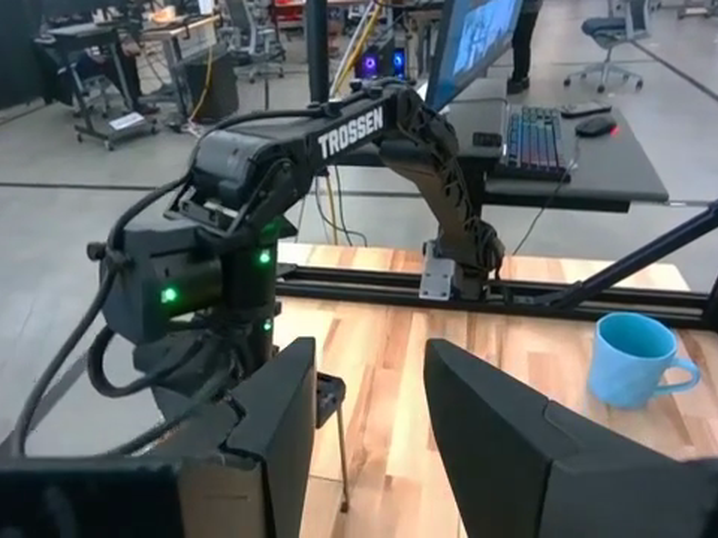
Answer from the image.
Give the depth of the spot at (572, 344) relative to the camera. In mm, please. 773 millimeters
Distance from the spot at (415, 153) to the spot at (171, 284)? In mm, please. 330 millimeters
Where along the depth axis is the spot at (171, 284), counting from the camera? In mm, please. 310 millimeters
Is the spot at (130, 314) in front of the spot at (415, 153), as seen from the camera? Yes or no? yes
